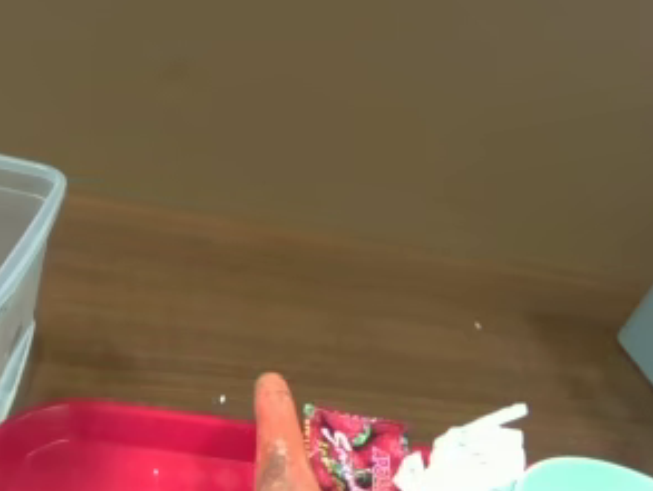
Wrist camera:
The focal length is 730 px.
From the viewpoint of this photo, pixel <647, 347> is 59.4 centimetres away.
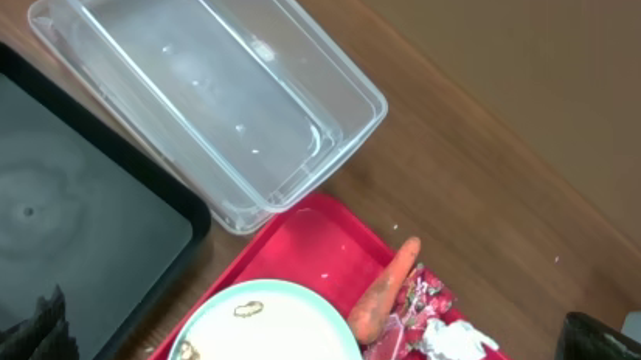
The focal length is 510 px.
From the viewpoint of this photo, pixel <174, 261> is 46.4 centimetres away.
